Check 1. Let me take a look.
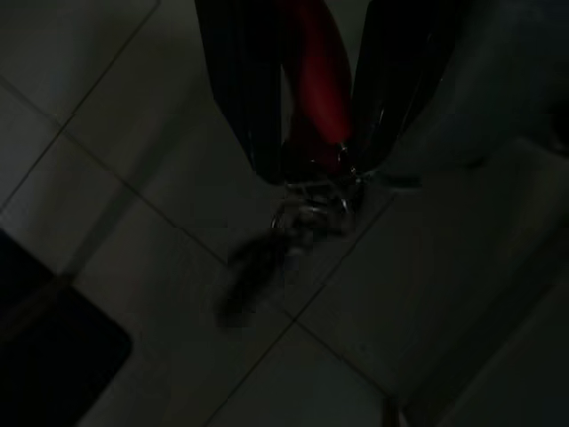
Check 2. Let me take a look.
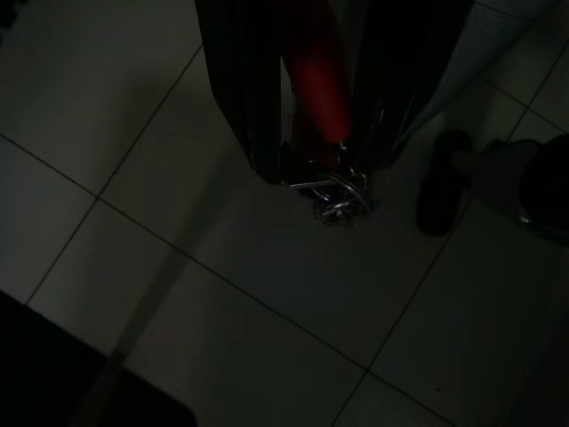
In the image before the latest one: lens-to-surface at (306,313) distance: 0.68 metres
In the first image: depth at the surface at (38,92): 0.77 metres
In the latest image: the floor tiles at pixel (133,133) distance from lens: 0.69 metres
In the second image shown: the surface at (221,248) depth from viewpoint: 0.68 metres
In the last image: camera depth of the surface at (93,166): 0.69 metres
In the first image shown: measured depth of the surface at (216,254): 0.68 metres
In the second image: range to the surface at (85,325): 0.68 metres
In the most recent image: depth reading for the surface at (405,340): 0.66 metres
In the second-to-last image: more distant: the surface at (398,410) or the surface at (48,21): the surface at (48,21)
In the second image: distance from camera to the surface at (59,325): 0.67 metres
